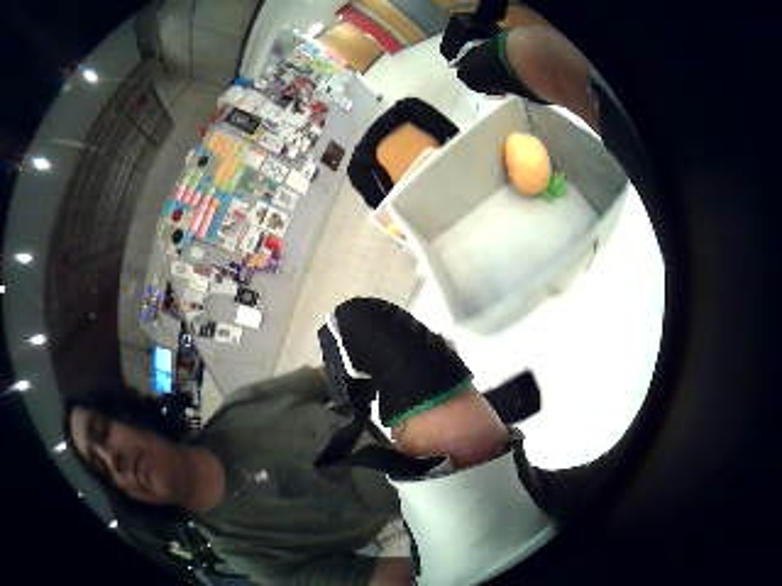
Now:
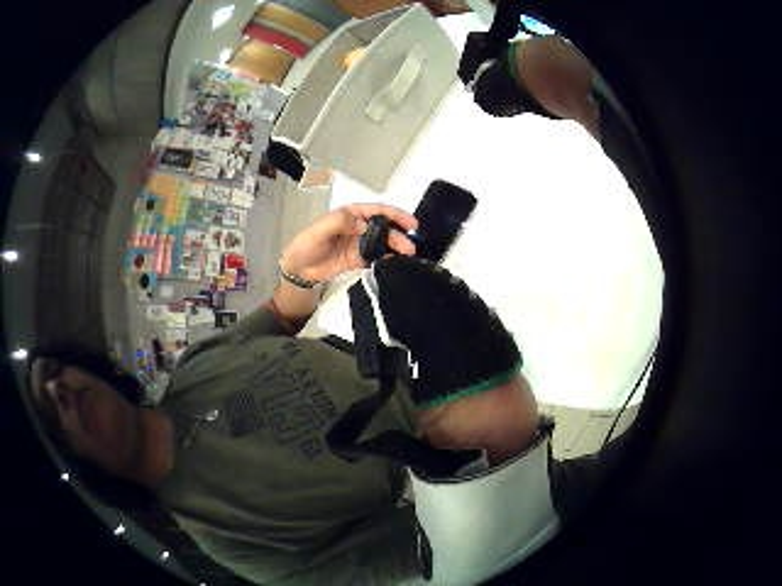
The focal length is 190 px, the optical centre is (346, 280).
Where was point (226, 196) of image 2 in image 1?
[282, 174]
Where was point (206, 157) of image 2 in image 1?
[273, 129]
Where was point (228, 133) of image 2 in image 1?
[301, 110]
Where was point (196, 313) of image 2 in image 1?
[220, 282]
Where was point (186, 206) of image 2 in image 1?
[240, 173]
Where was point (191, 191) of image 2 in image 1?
[249, 160]
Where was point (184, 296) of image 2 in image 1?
[212, 262]
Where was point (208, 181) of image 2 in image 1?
[269, 155]
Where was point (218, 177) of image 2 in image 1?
[280, 152]
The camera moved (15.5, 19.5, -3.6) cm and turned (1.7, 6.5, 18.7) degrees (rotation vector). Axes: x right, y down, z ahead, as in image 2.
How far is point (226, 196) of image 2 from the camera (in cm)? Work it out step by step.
Same point in image 1: (282, 174)
Lens distortion: too large to triangulate
Depth ≈ 214.5 cm
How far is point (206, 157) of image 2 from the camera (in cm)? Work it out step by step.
Same point in image 1: (273, 129)
Lens distortion: too large to triangulate
Depth ≈ 188.6 cm
